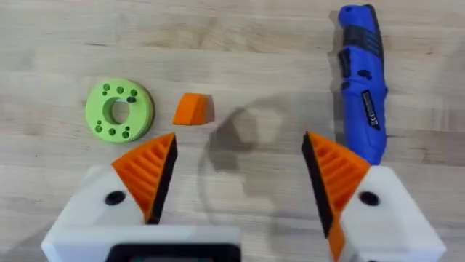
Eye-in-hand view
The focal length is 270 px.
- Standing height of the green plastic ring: 23 mm.
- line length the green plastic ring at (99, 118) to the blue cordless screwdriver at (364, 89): 344 mm.
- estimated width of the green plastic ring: 92 mm.
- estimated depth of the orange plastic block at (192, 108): 299 mm.
